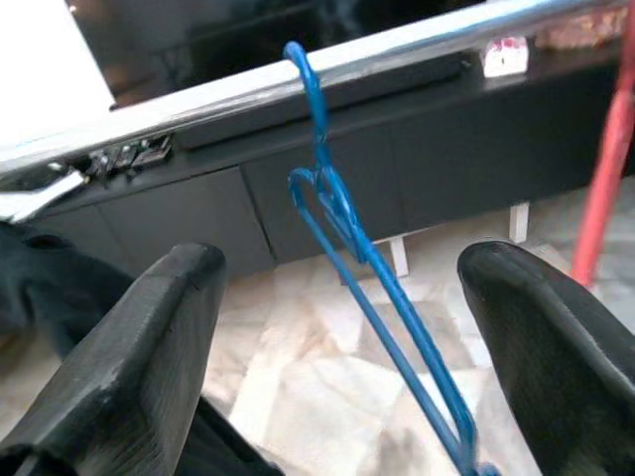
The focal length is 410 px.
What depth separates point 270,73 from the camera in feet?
0.757

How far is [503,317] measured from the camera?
83 millimetres

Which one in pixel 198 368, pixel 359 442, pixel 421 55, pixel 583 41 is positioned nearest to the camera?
pixel 198 368

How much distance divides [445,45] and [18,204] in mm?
1077

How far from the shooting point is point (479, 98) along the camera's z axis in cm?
91.3

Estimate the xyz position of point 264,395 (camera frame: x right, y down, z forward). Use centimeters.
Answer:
(-14.6, 40.7, 104.2)

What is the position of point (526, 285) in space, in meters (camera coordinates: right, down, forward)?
(0.039, 0.009, 0.076)

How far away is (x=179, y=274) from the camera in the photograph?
0.258 ft

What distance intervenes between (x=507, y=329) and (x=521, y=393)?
0.48 inches

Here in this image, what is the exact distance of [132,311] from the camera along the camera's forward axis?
2.66 inches

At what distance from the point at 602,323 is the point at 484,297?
0.090ft

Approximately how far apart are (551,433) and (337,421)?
963 millimetres

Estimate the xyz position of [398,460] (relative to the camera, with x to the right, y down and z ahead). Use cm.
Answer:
(16.5, 47.4, 85.4)

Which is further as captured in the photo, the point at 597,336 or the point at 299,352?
the point at 299,352

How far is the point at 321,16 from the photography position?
3.373 ft

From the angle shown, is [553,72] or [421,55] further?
[553,72]

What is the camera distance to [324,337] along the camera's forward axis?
1160 mm

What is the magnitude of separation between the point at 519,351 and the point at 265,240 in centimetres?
99.5

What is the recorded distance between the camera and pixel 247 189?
97.2 centimetres

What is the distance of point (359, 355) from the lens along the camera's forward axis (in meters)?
1.082

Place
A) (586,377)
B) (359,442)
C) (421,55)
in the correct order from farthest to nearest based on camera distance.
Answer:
(359,442), (421,55), (586,377)

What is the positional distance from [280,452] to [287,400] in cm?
13.0

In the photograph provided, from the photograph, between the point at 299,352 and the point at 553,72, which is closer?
the point at 553,72
